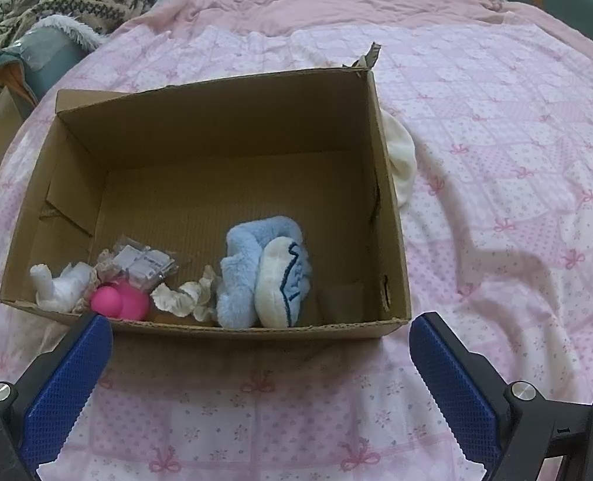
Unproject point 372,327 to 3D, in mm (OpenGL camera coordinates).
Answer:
(42, -48, -192)

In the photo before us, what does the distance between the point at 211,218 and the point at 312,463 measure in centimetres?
22.6

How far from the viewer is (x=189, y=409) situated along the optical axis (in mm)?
235

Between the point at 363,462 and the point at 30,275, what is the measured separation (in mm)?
285

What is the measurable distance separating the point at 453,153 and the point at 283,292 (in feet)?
0.971

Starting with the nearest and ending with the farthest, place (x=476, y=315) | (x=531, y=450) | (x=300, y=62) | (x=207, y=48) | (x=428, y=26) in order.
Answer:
(x=531, y=450) → (x=476, y=315) → (x=300, y=62) → (x=207, y=48) → (x=428, y=26)

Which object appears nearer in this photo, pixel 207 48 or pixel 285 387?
pixel 285 387

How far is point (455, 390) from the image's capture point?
0.080 m

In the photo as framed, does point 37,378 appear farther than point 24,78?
No

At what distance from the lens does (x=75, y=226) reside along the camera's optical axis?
0.998 ft

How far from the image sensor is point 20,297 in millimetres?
222

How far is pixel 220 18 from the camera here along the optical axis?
91.3cm

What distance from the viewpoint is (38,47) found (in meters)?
0.465

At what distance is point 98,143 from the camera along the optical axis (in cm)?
31.2

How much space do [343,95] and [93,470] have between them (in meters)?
0.351

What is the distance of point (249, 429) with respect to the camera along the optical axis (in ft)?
0.733

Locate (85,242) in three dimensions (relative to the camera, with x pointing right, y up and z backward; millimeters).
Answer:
(-212, -5, -321)

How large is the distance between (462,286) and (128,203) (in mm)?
336

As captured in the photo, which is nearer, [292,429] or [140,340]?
[292,429]

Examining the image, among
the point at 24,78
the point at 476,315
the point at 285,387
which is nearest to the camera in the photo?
the point at 285,387

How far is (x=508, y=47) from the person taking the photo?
2.155 ft

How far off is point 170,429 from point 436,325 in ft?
0.699

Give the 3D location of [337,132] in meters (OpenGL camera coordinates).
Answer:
(0.038, 0.096, -0.313)
